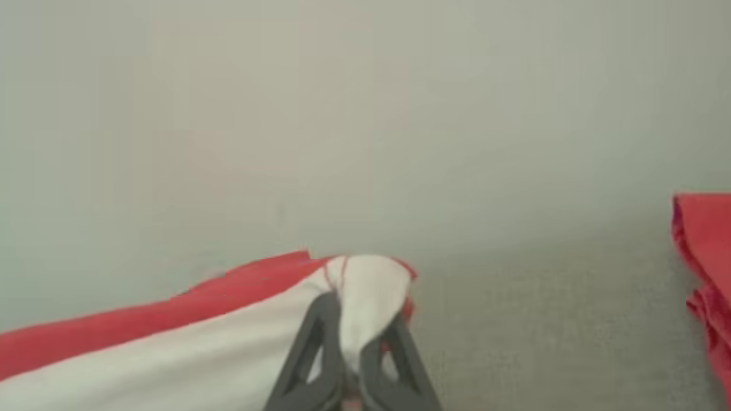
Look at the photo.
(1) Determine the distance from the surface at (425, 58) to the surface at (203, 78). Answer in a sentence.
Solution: The estimated distance from the surface at (203, 78) to the surface at (425, 58) is 17.1 centimeters.
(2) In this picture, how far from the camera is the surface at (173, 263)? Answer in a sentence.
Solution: Measured from the camera, the surface at (173, 263) is 52.9 centimeters away.
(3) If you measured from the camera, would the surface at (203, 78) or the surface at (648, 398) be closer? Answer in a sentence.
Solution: Of the surface at (203, 78) and the surface at (648, 398), the camera is closer to the surface at (648, 398).
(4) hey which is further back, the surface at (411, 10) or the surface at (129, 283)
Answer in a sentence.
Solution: Between the surface at (411, 10) and the surface at (129, 283), the greater distance from the camera belongs to the surface at (129, 283).
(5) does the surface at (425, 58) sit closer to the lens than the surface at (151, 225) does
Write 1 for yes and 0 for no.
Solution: 1
